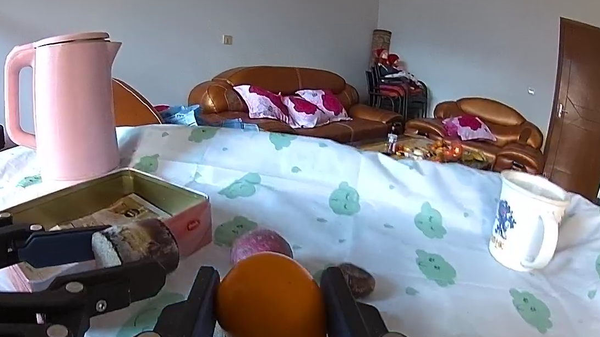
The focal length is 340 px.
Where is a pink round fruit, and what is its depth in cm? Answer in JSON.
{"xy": [258, 241], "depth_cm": 26.9}
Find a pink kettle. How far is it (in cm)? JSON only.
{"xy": [72, 139], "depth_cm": 42.9}
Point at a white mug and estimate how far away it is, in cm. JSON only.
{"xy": [531, 208], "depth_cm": 28.1}
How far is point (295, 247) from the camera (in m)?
0.345
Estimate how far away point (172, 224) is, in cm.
29.1
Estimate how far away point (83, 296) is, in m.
0.104
